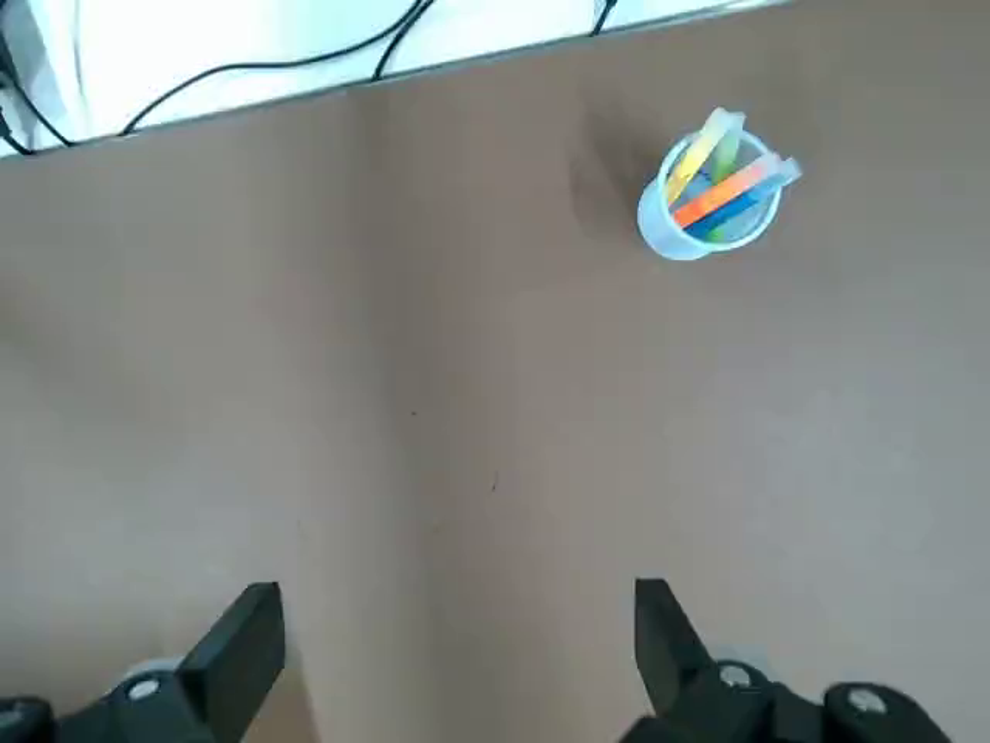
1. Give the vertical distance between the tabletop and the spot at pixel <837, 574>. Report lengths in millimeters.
about 0 mm
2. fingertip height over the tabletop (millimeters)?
about 401 mm
